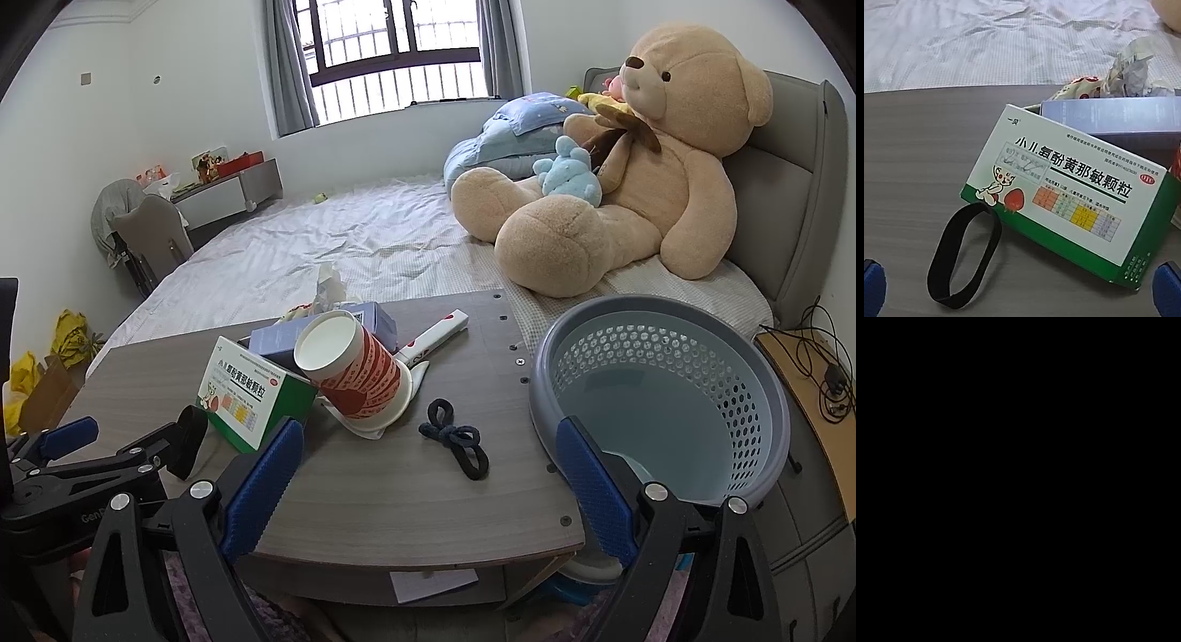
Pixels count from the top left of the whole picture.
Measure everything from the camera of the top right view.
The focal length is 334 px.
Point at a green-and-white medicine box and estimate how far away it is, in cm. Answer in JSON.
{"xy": [1063, 195], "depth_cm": 21.4}
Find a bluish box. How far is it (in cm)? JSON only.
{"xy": [1118, 119], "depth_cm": 24.9}
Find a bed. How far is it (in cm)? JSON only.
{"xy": [966, 24], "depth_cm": 75.9}
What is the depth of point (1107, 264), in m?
0.193
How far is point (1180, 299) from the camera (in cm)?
9.0
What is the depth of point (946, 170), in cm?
29.6
